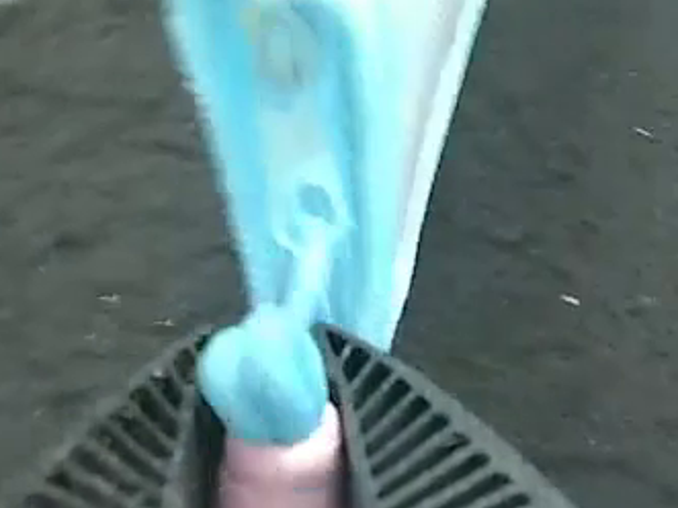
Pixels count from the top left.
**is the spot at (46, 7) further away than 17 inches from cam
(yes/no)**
No.

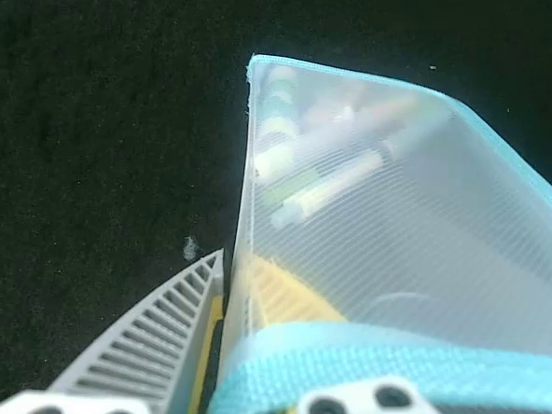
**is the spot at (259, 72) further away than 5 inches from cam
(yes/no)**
Yes.

